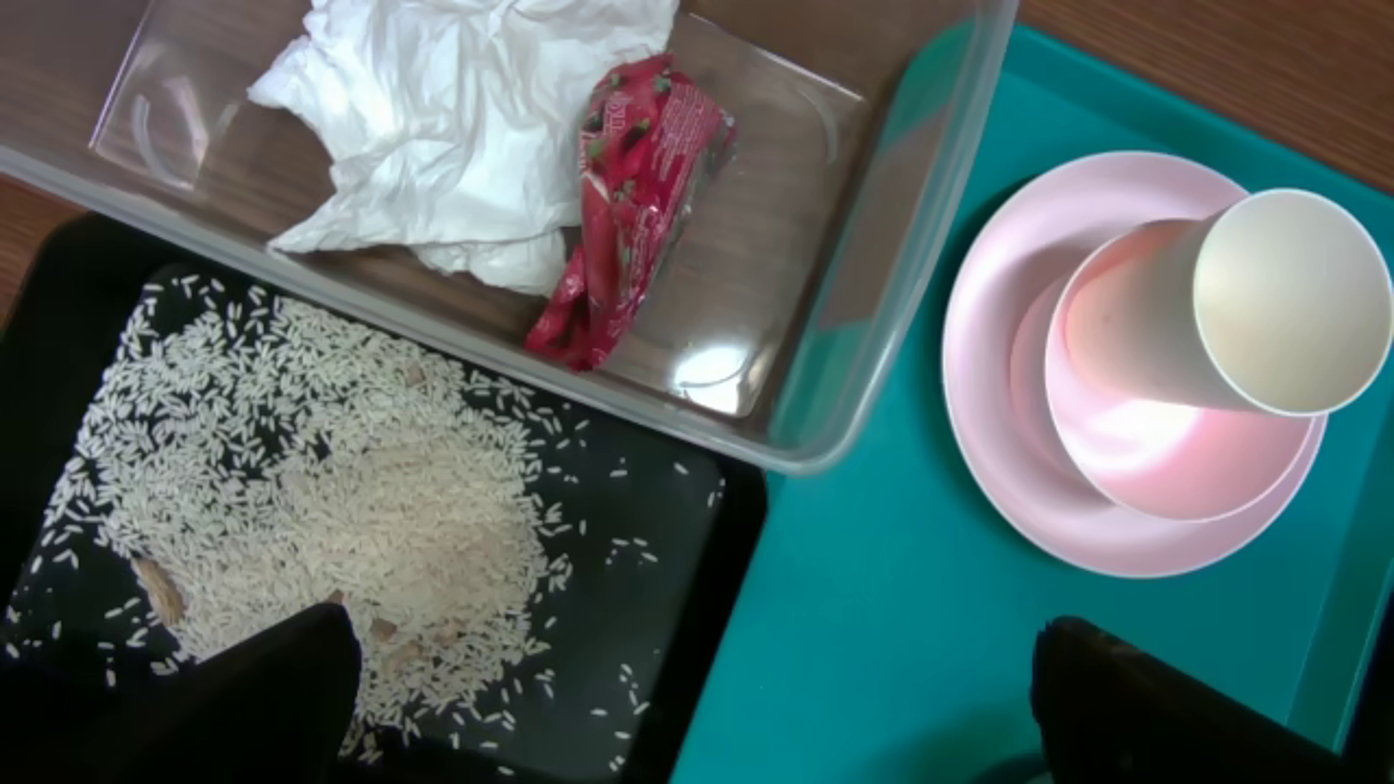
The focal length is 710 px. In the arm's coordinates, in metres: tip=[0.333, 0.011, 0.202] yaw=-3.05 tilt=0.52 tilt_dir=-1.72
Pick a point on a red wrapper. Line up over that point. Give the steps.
Red wrapper: at (632, 207)
Spot straight below the gripper: (629, 494)
Error right in the image: about -0.003 m
Error up in the image: about 0.105 m
Image right, in the arm's axes = (cos(yaw), sin(yaw)) = (cos(-3.05), sin(-3.05)) = (-0.996, -0.091)
Image up, in the arm's axes = (-sin(yaw), cos(yaw)) = (0.091, -0.996)
Move = error right * image right + error up * image up = -0.003 * (-0.996, -0.091) + 0.105 * (0.091, -0.996) = (0.013, -0.104) m
Goal = tip + move = (0.333, 0.011) + (0.013, -0.104) = (0.346, -0.093) m
Distance to move = sqrt(0.013^2 + (-0.104)^2) = 0.105 m
Lined up already (within 0.02 m)? 0.105 >= 0.02, so no
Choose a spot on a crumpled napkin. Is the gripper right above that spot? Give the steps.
Crumpled napkin: at (469, 109)
Spot straight below the gripper: (629, 494)
Error right in the image: about -0.063 m
Error up in the image: about 0.145 m
Image right, in the arm's axes = (cos(yaw), sin(yaw)) = (cos(-3.05), sin(-3.05)) = (-0.996, -0.091)
Image up, in the arm's axes = (-sin(yaw), cos(yaw)) = (0.091, -0.996)
Move = error right * image right + error up * image up = -0.063 * (-0.996, -0.091) + 0.145 * (0.091, -0.996) = (0.076, -0.139) m
Goal = tip + move = (0.333, 0.011) + (0.076, -0.139) = (0.409, -0.128) m
Distance to move = sqrt(0.076^2 + (-0.139)^2) = 0.158 m
Lined up (within 0.02 m)? 0.158 >= 0.02, so no
